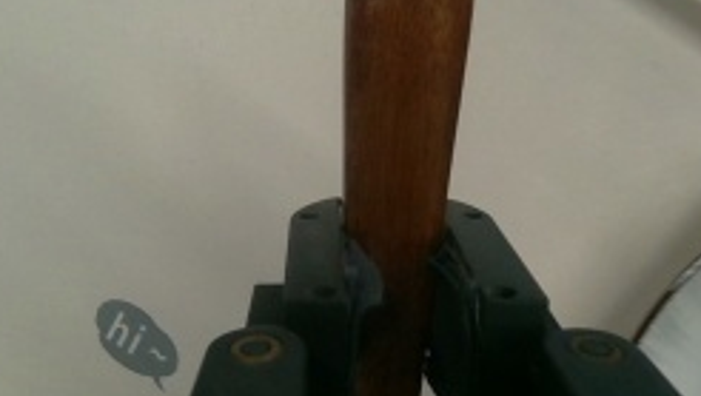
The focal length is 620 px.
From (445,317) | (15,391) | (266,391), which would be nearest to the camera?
(266,391)

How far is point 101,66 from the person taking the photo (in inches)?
8.10

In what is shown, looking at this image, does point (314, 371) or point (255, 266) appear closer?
point (314, 371)

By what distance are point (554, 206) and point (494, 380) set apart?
0.116 m

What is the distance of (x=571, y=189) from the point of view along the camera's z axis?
0.182m

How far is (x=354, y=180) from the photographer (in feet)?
0.284

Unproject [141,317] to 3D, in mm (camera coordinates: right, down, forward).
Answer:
(-68, 39, 198)

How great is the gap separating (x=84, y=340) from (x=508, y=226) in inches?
5.55

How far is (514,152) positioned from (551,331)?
0.116 metres

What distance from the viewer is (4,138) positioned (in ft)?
0.686

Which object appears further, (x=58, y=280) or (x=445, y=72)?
(x=58, y=280)

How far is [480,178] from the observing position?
186 mm

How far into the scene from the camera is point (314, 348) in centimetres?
7.6

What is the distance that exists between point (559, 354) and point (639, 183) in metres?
0.125

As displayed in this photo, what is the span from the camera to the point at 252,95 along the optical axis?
19.8cm

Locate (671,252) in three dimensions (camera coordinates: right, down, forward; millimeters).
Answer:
(90, 15, 176)

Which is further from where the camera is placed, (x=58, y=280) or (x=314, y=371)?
(x=58, y=280)

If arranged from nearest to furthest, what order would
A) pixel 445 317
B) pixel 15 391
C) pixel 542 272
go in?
pixel 445 317, pixel 542 272, pixel 15 391

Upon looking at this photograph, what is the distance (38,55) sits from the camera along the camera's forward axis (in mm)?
209

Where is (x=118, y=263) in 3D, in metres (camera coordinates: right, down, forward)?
(-0.076, 0.022, 0.200)

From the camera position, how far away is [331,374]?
76 millimetres

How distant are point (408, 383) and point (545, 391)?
1.12 inches

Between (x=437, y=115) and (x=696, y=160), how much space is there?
0.129 metres
